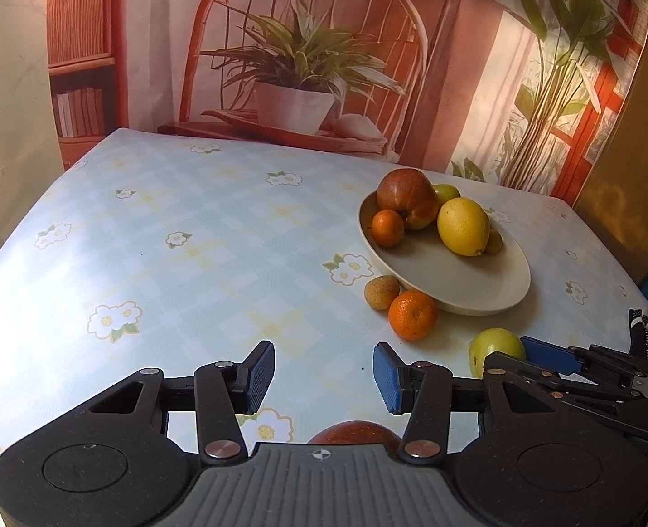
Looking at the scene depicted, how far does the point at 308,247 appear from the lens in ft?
1.050

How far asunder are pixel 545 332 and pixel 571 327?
51mm

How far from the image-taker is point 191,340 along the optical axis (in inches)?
8.83

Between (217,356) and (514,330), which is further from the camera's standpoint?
(514,330)

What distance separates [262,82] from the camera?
1.698 ft

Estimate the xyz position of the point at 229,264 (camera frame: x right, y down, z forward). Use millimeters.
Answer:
(-82, 0, 286)

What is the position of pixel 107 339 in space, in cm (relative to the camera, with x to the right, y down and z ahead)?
(-15.9, 5.5, 20.7)

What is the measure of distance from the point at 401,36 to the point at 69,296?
1.897ft

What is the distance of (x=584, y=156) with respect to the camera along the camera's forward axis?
0.595m

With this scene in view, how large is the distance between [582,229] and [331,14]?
0.581 meters

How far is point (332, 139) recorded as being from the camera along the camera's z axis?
1.925 feet

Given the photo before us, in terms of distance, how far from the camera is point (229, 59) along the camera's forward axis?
484mm

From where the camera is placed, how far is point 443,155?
2.071ft

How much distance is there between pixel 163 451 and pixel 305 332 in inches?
7.72

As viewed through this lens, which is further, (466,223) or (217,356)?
(466,223)

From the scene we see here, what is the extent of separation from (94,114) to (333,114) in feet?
1.545

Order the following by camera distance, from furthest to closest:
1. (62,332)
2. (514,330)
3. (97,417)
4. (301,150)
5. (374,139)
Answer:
(374,139)
(301,150)
(514,330)
(62,332)
(97,417)

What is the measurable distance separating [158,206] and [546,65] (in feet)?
2.324

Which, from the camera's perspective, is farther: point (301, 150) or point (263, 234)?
point (301, 150)

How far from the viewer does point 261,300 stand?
0.264m

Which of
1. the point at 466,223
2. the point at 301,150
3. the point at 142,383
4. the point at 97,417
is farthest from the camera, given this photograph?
the point at 301,150

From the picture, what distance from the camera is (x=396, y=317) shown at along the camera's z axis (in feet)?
0.807

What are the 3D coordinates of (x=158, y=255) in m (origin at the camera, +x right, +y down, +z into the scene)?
(-0.147, -0.007, 0.277)
